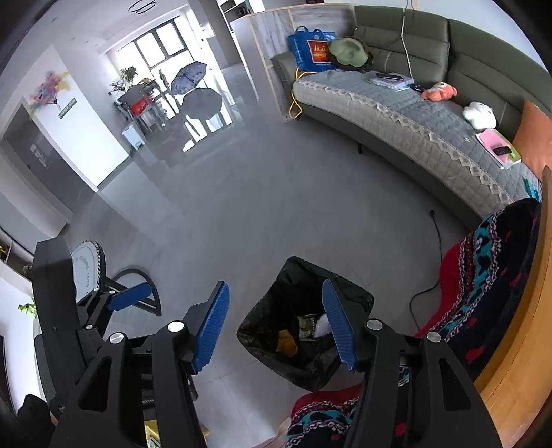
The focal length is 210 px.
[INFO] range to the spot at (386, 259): 83 cm
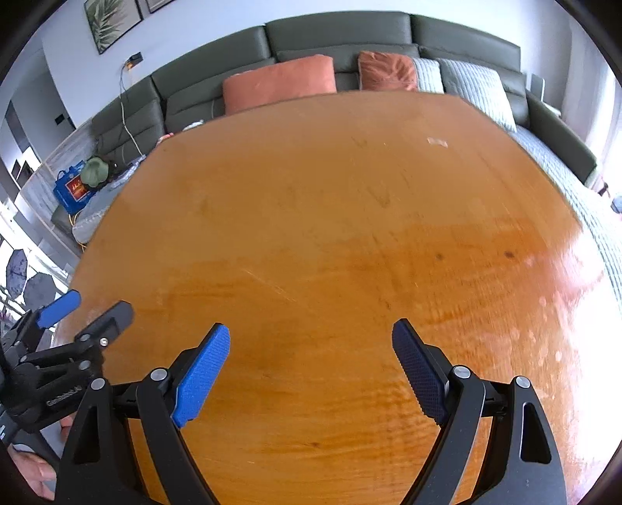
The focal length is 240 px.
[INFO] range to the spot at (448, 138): 26 cm
